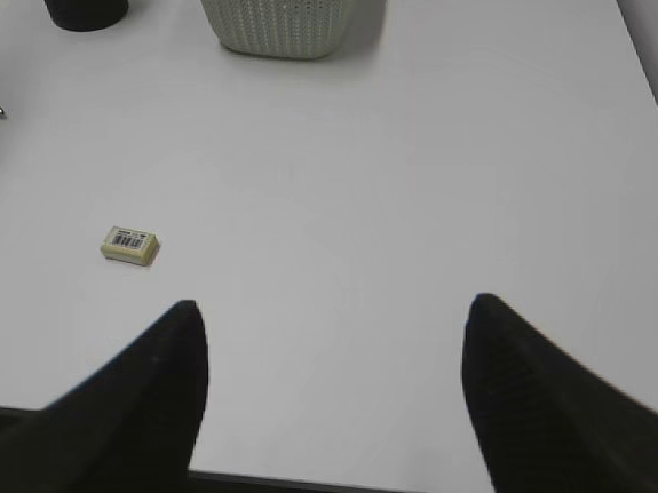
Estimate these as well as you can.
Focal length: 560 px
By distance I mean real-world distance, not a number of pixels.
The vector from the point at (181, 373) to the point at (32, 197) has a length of 15.2 in.
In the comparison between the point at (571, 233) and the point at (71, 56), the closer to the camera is the point at (571, 233).
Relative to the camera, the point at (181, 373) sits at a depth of 4.1 in.
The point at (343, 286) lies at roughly 15.1 in from the camera.
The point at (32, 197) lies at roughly 17.0 in from the camera.
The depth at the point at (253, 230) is 16.2 in.
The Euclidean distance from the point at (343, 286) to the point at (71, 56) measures 14.0 in.
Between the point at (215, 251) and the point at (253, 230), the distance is 1.2 in.
